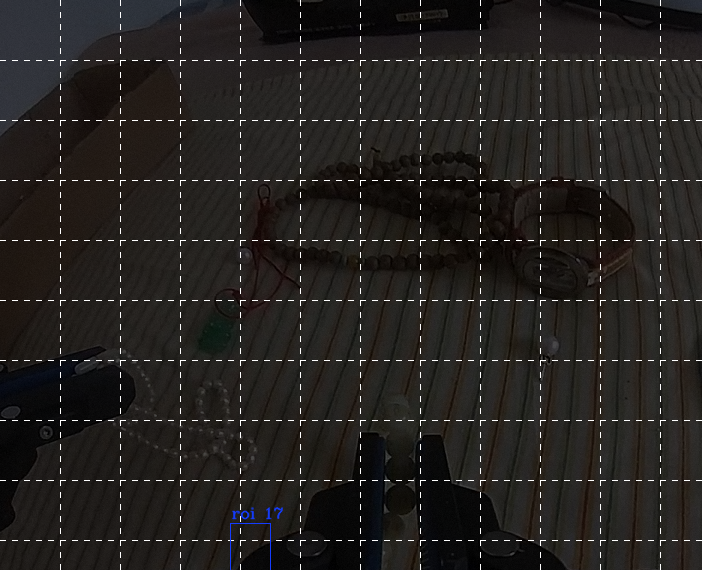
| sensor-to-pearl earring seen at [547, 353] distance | 183 mm |
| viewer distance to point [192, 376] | 223 mm |
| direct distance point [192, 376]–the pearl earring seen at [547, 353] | 158 mm |
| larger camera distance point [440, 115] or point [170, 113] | point [170, 113] |
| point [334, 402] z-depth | 197 mm |
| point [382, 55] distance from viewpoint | 392 mm |
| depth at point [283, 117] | 348 mm |
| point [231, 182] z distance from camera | 310 mm |
